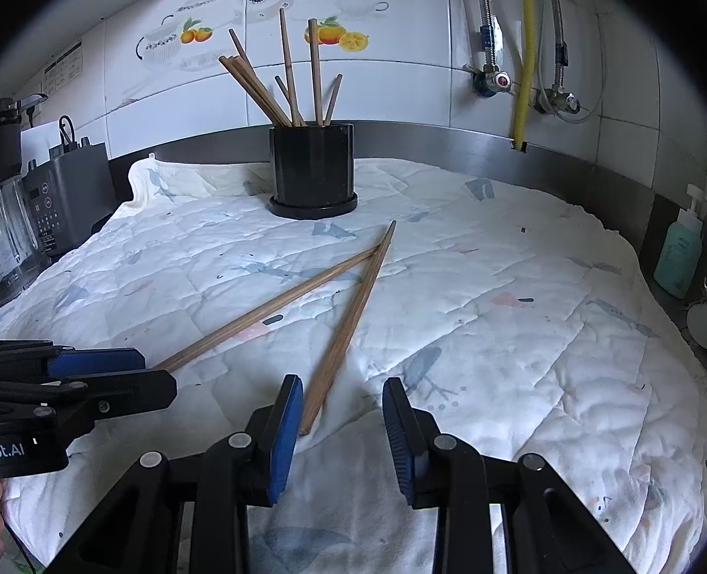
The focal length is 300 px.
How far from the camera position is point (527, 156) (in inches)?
16.41

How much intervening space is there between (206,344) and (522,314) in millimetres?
208

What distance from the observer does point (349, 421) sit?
0.396ft

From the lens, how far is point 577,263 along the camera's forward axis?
0.263 metres

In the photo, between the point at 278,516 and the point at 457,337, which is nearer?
the point at 278,516

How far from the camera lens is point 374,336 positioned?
0.169 m

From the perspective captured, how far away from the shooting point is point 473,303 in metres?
0.198

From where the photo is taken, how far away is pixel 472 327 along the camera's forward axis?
0.175 m

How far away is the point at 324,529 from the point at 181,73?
62.5 cm

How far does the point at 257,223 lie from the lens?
334 millimetres

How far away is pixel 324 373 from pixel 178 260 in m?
0.203

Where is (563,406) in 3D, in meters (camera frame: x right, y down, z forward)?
(0.110, 0.060, 0.119)

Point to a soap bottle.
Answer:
(680, 256)

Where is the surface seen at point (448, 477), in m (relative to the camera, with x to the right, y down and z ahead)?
(0.025, 0.049, 0.064)

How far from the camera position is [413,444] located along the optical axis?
3.00 inches

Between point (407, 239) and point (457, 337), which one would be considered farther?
point (407, 239)

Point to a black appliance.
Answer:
[64, 200]

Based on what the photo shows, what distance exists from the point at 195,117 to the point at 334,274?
439mm
